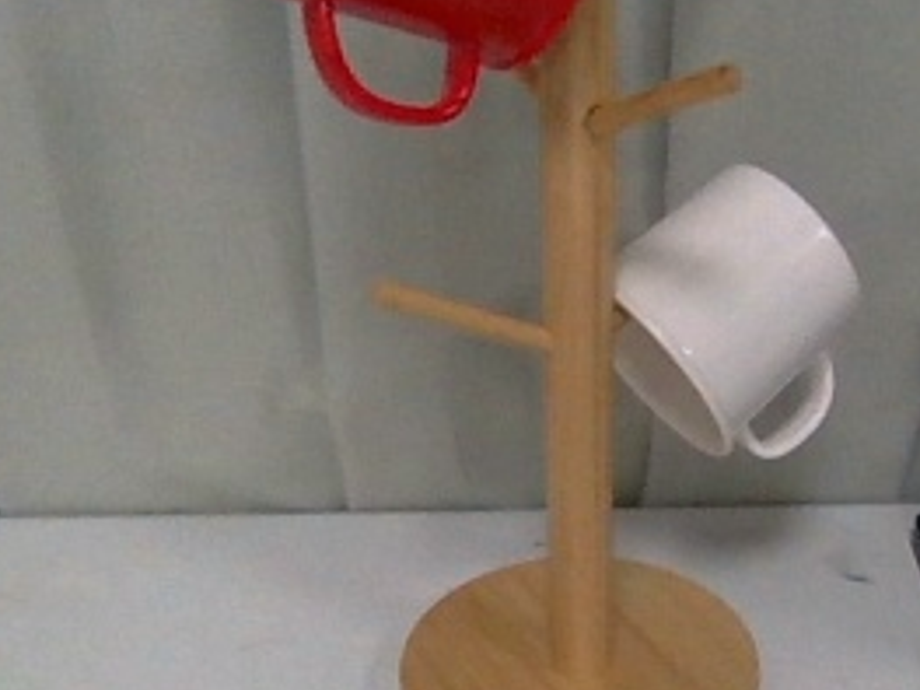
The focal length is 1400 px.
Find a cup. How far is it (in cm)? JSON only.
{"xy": [736, 292], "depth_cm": 42.3}
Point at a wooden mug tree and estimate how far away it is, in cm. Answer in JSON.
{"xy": [578, 677], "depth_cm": 48.5}
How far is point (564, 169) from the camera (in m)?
0.387
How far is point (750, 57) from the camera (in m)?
0.462
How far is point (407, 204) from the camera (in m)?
0.487
